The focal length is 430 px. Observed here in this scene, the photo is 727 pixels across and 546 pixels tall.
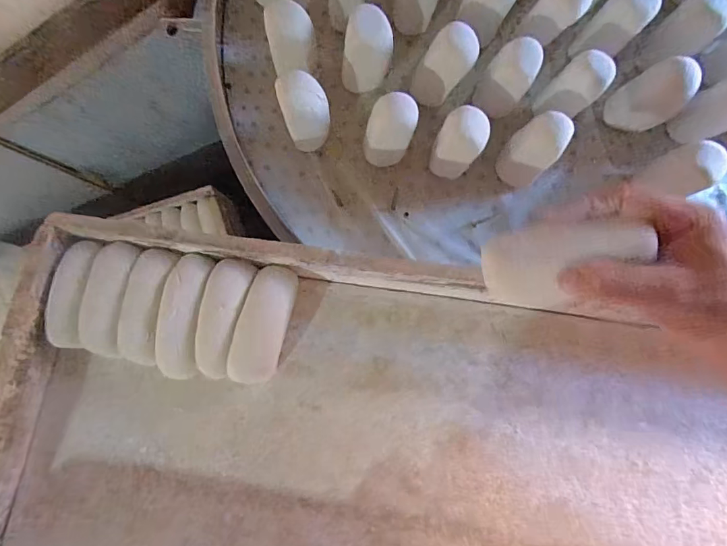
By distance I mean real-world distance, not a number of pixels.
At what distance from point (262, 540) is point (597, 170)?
19.08 inches

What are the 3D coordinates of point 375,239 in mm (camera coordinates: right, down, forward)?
(12, -36, 470)

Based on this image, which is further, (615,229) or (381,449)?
(381,449)

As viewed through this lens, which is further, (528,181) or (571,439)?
(528,181)

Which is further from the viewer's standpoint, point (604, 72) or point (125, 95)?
point (125, 95)

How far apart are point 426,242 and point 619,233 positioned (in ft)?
0.73

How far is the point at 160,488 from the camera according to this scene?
1.181 ft

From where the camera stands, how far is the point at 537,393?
0.37 m

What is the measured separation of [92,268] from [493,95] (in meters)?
0.40

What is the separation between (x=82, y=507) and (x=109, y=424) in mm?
67

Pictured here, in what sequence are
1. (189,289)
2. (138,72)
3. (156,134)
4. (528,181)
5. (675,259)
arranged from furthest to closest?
(156,134)
(138,72)
(528,181)
(189,289)
(675,259)

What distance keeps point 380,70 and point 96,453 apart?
17.08 inches

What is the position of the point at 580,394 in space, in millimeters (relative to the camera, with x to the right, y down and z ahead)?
(182, 102, 371)

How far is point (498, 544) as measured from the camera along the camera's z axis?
0.34m

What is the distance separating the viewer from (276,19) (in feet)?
1.28

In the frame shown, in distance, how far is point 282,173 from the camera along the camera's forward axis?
18.65 inches

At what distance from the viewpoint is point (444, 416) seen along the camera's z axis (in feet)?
1.20

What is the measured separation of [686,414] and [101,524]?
49.1 centimetres

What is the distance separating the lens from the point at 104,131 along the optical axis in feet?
2.87

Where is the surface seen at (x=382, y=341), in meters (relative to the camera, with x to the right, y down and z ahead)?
(0.016, 0.060, 0.382)

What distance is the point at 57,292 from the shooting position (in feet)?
1.18

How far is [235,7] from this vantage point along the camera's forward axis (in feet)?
1.53

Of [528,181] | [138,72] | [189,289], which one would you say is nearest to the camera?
[189,289]
